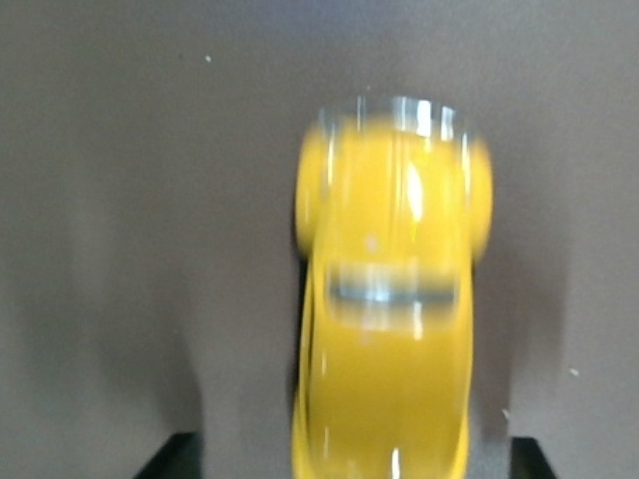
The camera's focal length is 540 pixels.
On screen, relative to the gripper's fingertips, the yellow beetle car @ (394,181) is higher.
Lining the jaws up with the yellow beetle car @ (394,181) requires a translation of 1.0 centimetres to the right and 8.0 centimetres up.
